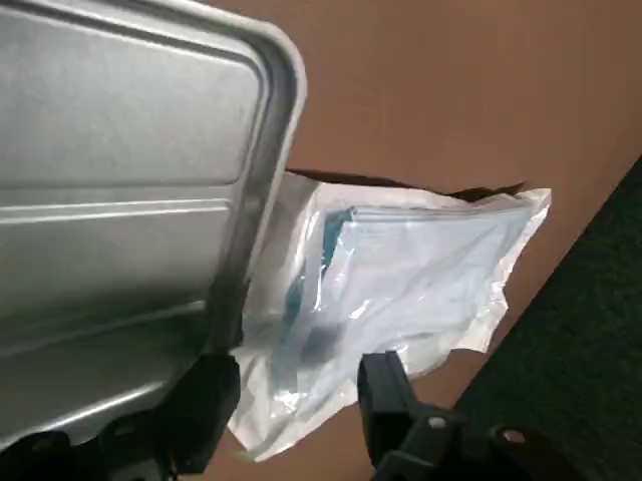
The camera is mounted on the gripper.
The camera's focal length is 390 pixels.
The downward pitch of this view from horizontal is 35°.
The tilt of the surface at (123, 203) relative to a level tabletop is 2°.
